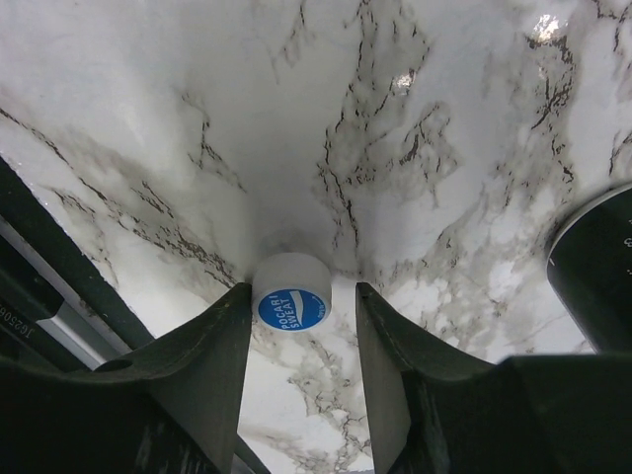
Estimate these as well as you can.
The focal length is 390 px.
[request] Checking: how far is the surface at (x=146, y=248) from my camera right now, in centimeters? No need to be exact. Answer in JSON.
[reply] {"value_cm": 14}
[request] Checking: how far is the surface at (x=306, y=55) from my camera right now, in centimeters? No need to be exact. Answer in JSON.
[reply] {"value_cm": 10}
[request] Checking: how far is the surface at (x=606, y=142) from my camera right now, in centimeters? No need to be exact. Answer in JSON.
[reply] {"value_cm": 11}
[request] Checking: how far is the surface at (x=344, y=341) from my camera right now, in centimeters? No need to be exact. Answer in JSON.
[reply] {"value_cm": 18}
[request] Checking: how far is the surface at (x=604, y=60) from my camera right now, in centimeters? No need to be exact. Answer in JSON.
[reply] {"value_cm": 10}
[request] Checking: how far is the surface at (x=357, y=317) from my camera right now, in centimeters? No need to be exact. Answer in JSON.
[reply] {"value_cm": 14}
